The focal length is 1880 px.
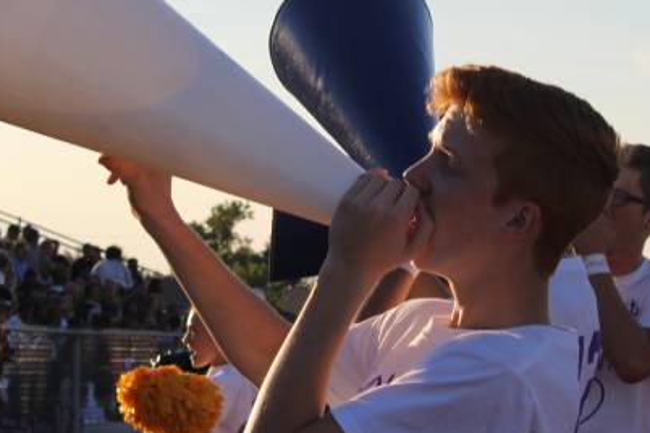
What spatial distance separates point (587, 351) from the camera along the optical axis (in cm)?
384

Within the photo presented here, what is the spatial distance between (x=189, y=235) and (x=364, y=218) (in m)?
0.63

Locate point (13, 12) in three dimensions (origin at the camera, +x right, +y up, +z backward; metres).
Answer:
(-0.38, 0.25, -2.29)

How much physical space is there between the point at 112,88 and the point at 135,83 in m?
0.03

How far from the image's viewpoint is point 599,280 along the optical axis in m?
4.98

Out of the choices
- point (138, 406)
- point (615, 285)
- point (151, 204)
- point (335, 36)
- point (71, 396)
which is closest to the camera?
point (151, 204)

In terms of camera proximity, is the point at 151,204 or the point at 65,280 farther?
the point at 65,280

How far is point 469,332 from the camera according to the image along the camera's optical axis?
8.69 feet

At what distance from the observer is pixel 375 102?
3353 mm

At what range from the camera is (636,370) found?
16.5 ft

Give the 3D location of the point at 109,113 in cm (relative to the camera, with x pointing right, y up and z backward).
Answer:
(-27, 13, -234)

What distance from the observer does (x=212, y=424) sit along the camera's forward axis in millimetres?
7743

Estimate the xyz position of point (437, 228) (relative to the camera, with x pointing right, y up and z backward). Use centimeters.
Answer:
(15, -2, -260)

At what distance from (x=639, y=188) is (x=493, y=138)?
2751 mm

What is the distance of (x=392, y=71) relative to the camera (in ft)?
11.4

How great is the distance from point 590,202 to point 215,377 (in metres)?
6.30

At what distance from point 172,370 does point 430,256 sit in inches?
206

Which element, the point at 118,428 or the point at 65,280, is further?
the point at 65,280

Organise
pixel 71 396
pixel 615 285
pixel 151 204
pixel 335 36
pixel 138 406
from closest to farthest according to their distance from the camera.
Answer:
1. pixel 151 204
2. pixel 335 36
3. pixel 615 285
4. pixel 138 406
5. pixel 71 396

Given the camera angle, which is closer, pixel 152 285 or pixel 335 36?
pixel 335 36

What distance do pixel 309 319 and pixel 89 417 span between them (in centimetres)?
1370

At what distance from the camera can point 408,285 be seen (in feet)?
11.4

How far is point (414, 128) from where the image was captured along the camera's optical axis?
131 inches
